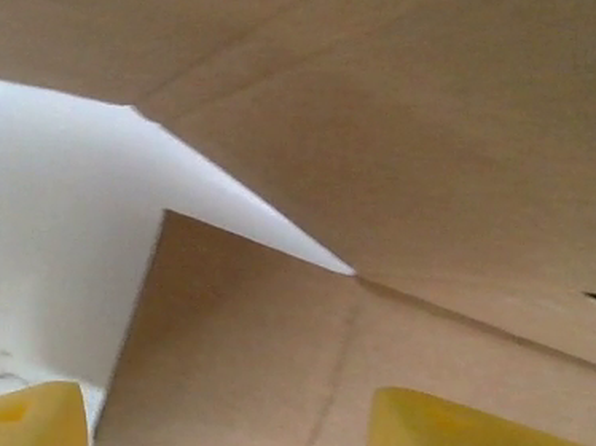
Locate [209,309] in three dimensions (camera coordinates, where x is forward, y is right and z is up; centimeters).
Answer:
(12.5, -1.8, -1.7)

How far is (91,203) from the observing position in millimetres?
113

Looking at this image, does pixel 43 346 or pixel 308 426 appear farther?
pixel 308 426

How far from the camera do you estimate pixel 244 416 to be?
0.422 feet

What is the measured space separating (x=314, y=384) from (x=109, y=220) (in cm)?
5.7

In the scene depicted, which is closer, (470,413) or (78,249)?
(470,413)

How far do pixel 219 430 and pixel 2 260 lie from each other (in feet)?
0.180

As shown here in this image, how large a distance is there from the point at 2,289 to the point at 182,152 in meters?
0.043

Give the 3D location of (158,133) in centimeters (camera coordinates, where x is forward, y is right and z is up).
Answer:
(11.9, -2.7, 1.8)

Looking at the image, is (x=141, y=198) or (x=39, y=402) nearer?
(x=39, y=402)

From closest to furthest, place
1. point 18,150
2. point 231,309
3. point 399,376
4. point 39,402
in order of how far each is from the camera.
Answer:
1. point 39,402
2. point 18,150
3. point 231,309
4. point 399,376

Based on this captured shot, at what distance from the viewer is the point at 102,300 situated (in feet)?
0.374

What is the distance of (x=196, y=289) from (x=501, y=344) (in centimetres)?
8.2

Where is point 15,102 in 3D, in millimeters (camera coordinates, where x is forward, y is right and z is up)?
(106, -50, 21)

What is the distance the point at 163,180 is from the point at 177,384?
0.040 meters

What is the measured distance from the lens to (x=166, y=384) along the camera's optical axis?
12.0 cm

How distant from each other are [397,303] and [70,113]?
0.084 metres

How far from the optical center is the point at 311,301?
0.136 meters

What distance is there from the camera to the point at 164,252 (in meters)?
0.120

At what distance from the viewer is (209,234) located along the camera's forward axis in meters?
0.124

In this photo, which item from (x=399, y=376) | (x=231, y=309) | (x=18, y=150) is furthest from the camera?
(x=399, y=376)

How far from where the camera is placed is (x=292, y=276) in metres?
0.134

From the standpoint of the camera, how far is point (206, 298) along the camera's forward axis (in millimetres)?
124
